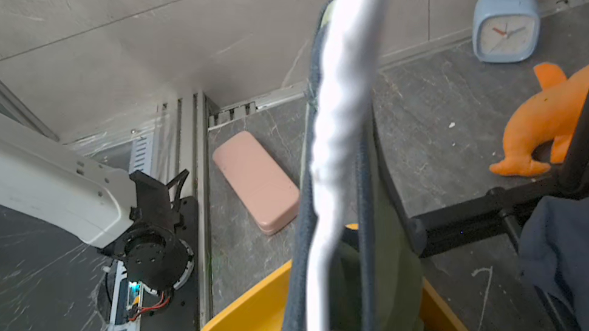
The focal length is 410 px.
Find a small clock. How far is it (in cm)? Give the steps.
Position in the image: (507, 22)
Edge pixels: (473, 25), (539, 25)
Span in the image = 539 - 473 = 66 px
Real span ≈ 9.2 cm
Distance from the camera = focal length · real span / span in the image = 410 · 9.2 / 66 = 57.2 cm
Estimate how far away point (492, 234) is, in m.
0.479
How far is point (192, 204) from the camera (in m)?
0.595
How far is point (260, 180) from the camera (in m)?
0.573
